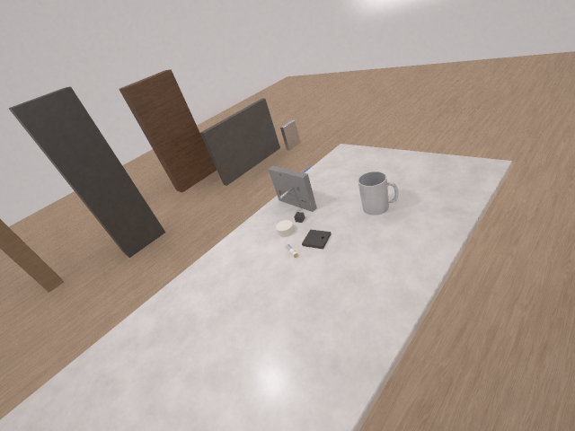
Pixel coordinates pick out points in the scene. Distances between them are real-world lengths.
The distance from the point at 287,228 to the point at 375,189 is 269 mm.
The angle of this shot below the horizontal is 34 degrees.
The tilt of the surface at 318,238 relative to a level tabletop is 1 degree.
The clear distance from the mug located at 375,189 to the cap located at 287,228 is 211 mm.
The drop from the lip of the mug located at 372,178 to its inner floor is 93 mm.
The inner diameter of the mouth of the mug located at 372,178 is 72 mm.
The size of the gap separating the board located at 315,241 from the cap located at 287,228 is 52 mm.
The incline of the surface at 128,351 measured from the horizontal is 0 degrees.
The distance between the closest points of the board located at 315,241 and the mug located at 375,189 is 126 mm.
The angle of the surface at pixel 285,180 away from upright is 0 degrees.
